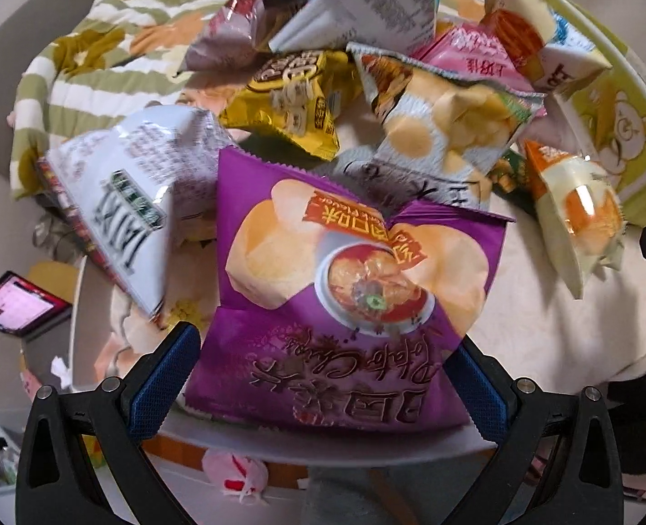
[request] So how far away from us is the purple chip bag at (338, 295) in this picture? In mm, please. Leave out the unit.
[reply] 83
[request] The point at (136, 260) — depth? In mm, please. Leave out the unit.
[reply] 85
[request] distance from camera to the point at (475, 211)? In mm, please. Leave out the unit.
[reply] 104
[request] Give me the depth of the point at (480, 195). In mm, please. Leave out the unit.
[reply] 122
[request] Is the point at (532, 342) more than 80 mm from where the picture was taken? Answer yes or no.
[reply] Yes.
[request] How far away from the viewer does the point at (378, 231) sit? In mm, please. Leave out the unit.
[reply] 96
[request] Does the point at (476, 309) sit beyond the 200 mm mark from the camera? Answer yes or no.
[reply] No.
